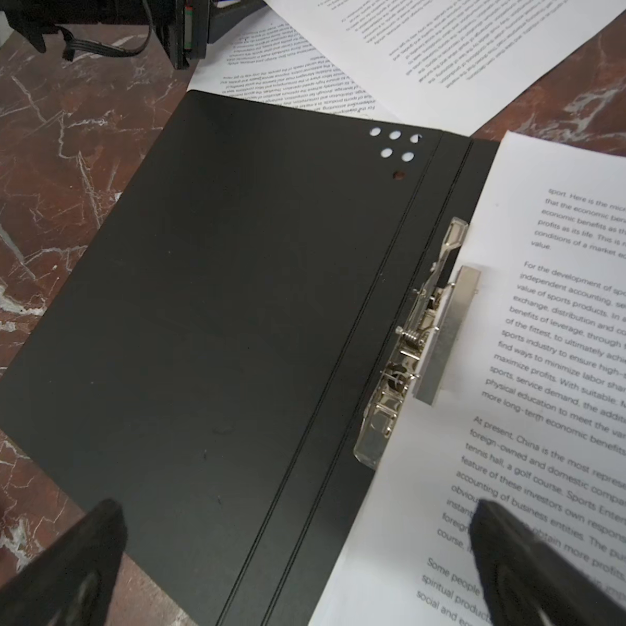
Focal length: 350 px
Question: Are you pointing at the metal clip at (x=416, y=335) closely enough that the miss is under 0.033 meters? (yes/no)
Answer: no

Question: Is the folder at (x=256, y=309) beyond where the jaws end up after a 0.072 meters advance along their pointing direction? (yes/no)
Answer: yes

Question: State the lateral offset of the folder at (x=256, y=309) with respect to the gripper tips. Give it in metres. Number only. Positive means right.
Answer: -0.022

